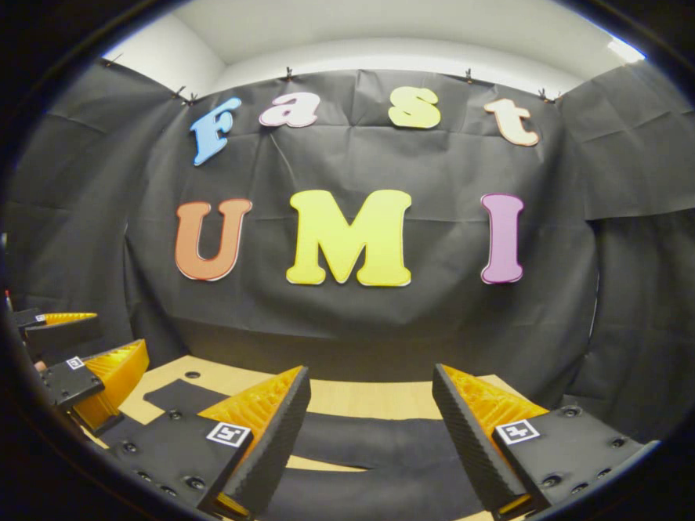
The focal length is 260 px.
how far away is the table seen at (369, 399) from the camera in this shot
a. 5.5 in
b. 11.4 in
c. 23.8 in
c

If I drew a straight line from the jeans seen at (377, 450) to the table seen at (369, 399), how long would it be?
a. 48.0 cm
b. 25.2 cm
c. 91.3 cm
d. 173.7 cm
b

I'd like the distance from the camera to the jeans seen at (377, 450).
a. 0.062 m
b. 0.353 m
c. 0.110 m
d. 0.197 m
b

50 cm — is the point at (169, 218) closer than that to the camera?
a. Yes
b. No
b

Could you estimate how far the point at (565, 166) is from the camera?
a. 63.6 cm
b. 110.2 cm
a

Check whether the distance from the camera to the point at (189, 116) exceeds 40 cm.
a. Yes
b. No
a

